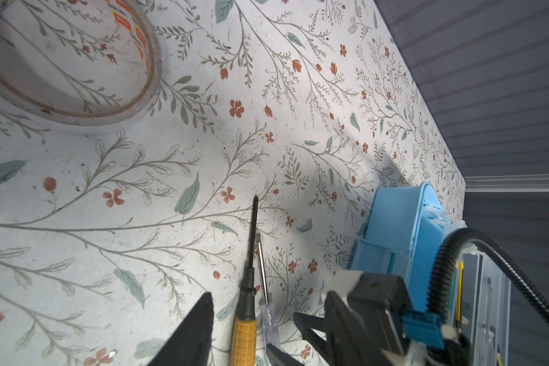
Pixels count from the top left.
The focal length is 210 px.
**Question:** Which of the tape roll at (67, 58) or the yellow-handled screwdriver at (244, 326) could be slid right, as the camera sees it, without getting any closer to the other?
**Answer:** The yellow-handled screwdriver.

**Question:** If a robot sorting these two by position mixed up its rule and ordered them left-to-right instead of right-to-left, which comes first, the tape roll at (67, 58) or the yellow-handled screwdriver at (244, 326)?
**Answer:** The tape roll.

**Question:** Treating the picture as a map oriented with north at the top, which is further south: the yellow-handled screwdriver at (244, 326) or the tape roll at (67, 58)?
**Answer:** The yellow-handled screwdriver.

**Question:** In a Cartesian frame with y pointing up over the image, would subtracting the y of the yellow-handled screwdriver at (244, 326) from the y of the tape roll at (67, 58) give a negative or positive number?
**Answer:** Positive.

